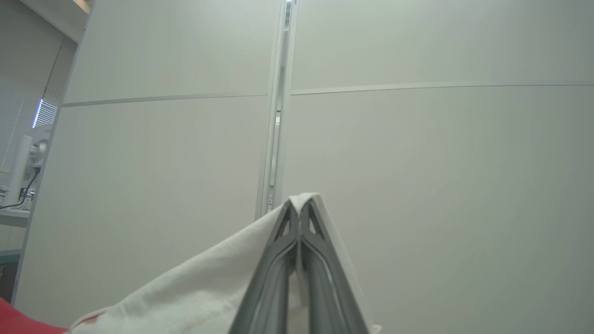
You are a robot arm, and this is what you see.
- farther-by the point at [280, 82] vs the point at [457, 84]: 15.5 cm
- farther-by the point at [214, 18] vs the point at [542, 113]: 39.0 cm
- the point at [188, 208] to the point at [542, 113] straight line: 115.0 cm
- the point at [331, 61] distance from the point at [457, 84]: 42.3 cm
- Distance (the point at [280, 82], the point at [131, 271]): 87.4 cm
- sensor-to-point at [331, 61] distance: 83.4 cm
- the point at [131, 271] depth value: 79.2 cm
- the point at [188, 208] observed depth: 81.0 cm
